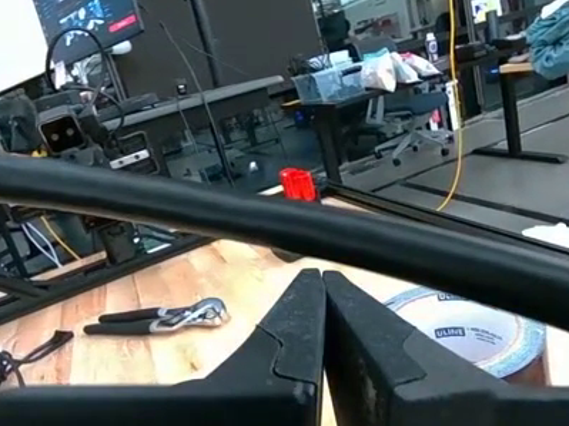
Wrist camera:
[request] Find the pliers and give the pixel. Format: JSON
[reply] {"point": [163, 318]}
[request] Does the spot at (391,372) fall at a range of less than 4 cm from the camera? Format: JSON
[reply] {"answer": false}
